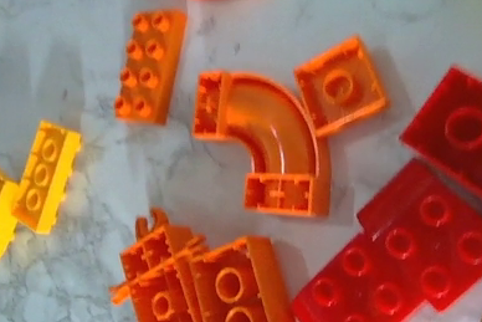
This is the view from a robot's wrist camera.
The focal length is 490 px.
Which way should I push the orange square brick near (343, 92) to get it farther from the orange curved arch brick near (241, 107): left or right, from the camera's view?

Right

If this photo were mirrored by mistake, on which side of the orange curved arch brick near (241, 107) would the orange square brick near (343, 92) appear, left or right?

Left

